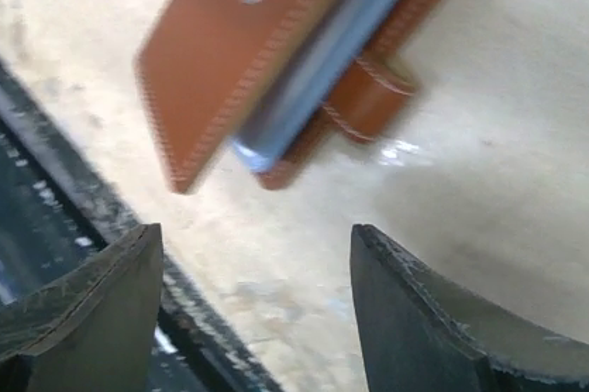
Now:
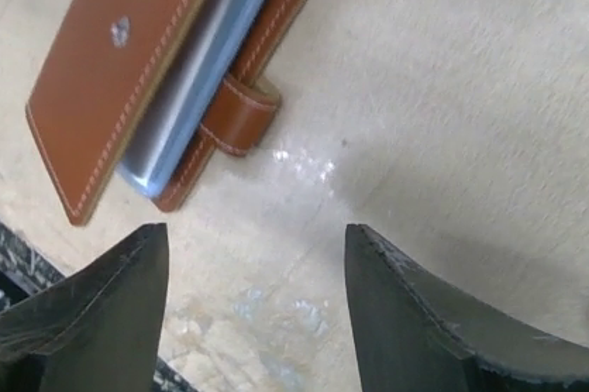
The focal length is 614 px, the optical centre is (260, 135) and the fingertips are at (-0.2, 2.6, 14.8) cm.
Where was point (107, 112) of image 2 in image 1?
[225, 74]
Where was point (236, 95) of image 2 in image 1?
[367, 73]
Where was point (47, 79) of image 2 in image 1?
[163, 31]
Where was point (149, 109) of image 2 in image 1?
[278, 78]
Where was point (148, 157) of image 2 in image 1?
[262, 128]
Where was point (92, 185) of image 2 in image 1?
[200, 150]
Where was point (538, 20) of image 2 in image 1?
out of view
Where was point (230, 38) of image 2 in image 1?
[372, 9]
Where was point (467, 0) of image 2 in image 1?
out of view
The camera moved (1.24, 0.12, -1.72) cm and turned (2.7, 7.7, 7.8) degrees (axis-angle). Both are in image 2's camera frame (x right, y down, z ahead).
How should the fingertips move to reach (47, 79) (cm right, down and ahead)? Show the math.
In image 1: (163, 31)
Lens distortion: small, but there's too little parallax to triangulate reliably
Estimated depth ≈ 20.4 cm
Right of the camera = (x − centre x) × depth / focal length = (47 − 260) × 20.4 / 614 = -7.1 cm
Down from the camera = (y − centre y) × depth / focal length = (79 − 135) × 20.4 / 614 = -1.9 cm
Offset = (right, down, depth) − fingertips = (-7.1, -1.9, 20.4) − (-0.2, 2.6, 14.8) = (-6.9, -4.5, 5.6) cm
Would closing now pinch that exact spot? no
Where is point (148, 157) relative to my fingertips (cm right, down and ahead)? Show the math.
In image 1: (262, 128)
Lens distortion: small
With the camera's turn undone = (262, 128) rotated by (-2.7, -7.7, -7.8) degrees = (180, 162)
Parallax in x = 180 − 148 = 32 px
Pixels from centre = 180 − 260 = -80 px
Depth = (focal length × move right − pixels from centre × move ahead) / parallax = (614 × 1.24 − (-80) × (-1.72)) / 32 = (761.36 − 137.6) / 32 = 623.76 / 32 = 19.5 cm
Right of the camera = (x − centre x) × depth / focal length = (148 − 260) × 19.5 / 614 = -3.6 cm
Down from the camera = (y − centre y) × depth / focal length = (157 − 135) × 19.5 / 614 = 0.7 cm
Offset = (right, down, depth) − fingertips = (-3.6, 0.7, 19.5) − (-0.2, 2.6, 14.8) = (-3.4, -1.9, 4.7) cm
Would closing now pinch that exact spot? no
